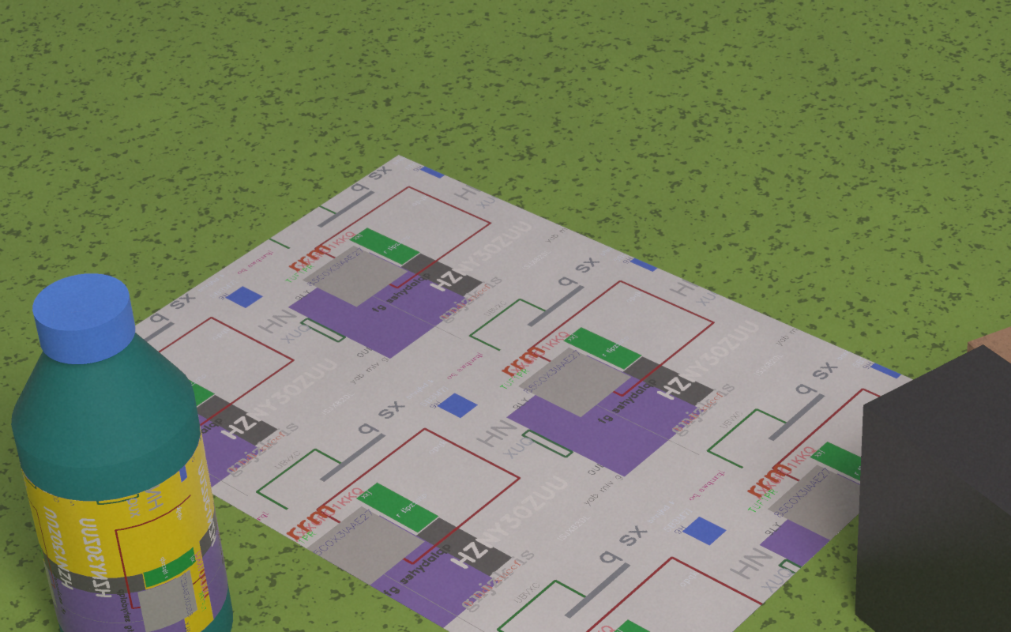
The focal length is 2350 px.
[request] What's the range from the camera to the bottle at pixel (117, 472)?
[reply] approx. 0.734 m
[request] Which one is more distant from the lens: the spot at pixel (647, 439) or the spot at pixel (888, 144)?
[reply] the spot at pixel (888, 144)
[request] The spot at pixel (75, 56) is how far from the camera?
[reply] approx. 1.135 m
